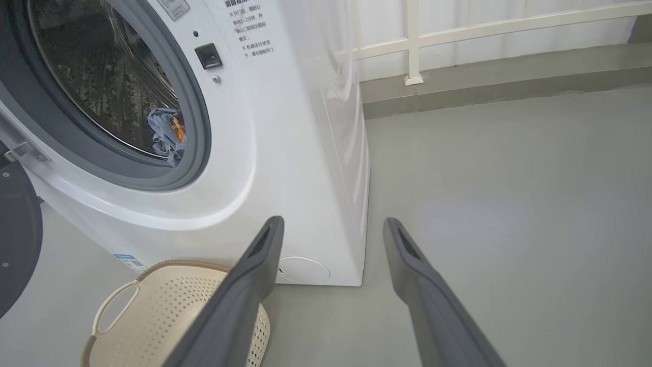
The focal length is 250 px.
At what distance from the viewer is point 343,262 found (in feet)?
1.365

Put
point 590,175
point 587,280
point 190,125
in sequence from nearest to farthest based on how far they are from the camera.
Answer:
point 190,125 < point 587,280 < point 590,175

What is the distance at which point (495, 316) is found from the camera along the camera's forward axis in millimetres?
398

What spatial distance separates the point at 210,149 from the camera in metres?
0.331

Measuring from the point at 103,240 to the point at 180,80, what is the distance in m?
0.480

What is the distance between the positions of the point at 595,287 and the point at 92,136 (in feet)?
2.914

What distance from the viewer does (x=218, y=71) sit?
0.833 feet

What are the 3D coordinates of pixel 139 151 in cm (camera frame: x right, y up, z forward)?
(-34.4, 6.2, 45.0)

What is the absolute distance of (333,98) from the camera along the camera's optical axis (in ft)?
1.055

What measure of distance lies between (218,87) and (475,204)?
58.9cm

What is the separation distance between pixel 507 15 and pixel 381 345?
3.699 ft

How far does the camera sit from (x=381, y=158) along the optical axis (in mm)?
797

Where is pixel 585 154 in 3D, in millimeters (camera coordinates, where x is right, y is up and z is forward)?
(674, 78, 612)

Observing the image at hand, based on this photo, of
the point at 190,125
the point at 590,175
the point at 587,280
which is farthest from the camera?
the point at 590,175

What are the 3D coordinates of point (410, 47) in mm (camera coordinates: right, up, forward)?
(320, 515, 917)

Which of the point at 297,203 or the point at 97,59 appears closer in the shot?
the point at 297,203

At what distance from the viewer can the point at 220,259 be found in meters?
0.476

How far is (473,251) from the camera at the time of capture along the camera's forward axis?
495 millimetres

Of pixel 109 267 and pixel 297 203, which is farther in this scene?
pixel 109 267

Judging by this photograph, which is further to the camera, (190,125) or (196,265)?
(196,265)

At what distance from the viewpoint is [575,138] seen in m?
0.666

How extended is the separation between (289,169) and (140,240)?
0.400 metres

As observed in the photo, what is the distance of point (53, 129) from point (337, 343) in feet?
1.887
